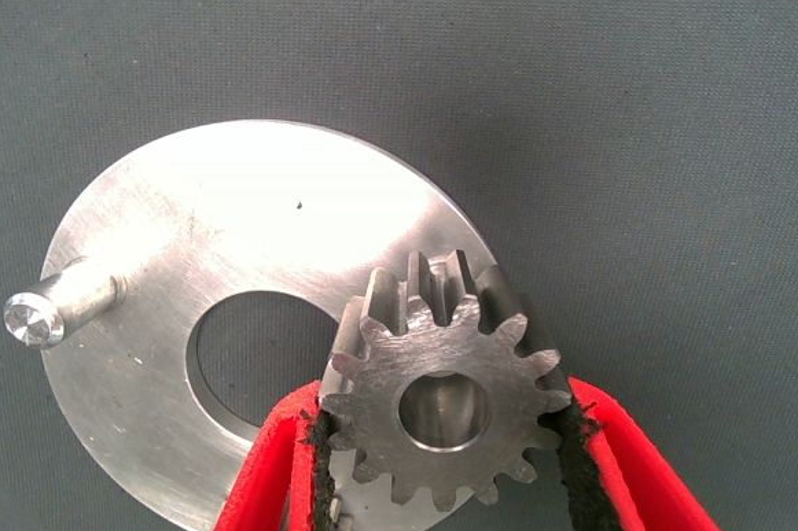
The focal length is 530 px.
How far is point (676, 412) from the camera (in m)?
0.148
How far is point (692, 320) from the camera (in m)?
0.138
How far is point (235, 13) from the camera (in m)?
0.121
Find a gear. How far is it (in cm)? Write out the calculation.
Pixel: (440, 383)
Edges: (333, 351), (552, 411)
Apparent size = sqrt((552 - 333)**2 + (411 - 351)**2) = 227 px
Real size ~ 3.6 cm
Distance from the camera = focal length * real size / apparent size = 530 * 3.6 / 227 = 8.4 cm
